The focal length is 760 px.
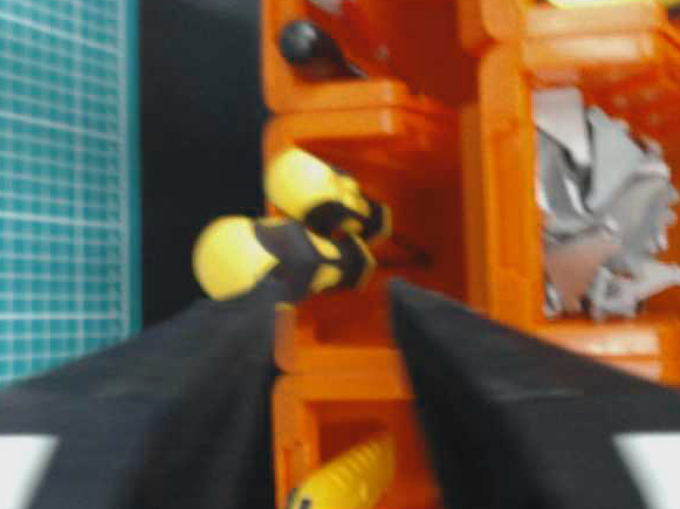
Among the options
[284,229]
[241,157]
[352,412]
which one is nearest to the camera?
[284,229]

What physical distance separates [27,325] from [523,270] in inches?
9.53

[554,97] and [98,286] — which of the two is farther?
[98,286]

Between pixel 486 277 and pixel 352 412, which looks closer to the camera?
pixel 486 277

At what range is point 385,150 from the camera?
12.97 inches

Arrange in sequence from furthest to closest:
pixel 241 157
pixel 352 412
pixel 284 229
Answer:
pixel 241 157, pixel 352 412, pixel 284 229

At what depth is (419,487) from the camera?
41.0cm

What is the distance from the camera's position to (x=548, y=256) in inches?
10.50

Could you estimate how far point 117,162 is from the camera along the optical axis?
1.367 feet

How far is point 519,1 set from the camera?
0.249 m

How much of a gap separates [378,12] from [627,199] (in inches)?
5.72

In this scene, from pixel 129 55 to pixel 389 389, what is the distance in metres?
0.249

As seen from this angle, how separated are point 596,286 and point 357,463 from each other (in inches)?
4.93

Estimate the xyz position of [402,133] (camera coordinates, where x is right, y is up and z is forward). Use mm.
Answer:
(25, 48, 307)

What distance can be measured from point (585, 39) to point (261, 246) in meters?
0.124

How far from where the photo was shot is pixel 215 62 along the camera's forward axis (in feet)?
1.582

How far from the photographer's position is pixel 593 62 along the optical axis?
248mm

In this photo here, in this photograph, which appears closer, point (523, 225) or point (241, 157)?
point (523, 225)

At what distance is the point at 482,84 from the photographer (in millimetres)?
257

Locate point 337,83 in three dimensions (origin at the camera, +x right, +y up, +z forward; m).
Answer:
(-0.001, 0.068, 0.303)

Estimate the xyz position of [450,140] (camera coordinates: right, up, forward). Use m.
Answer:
(0.048, 0.050, 0.336)

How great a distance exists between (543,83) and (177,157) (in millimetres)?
255

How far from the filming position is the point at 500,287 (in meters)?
0.253
